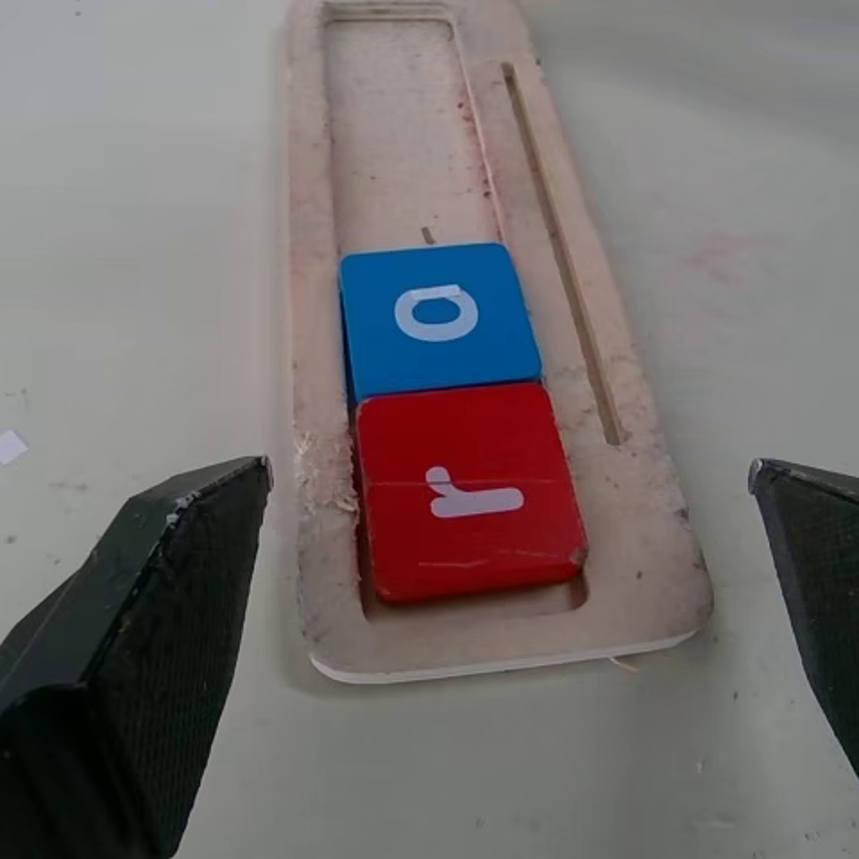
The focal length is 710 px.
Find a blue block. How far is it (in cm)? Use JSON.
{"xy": [433, 314], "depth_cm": 11.5}
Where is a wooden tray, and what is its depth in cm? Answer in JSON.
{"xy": [425, 133], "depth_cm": 14.8}
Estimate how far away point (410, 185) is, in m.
0.140
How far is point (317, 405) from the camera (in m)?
0.108
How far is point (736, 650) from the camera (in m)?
0.099
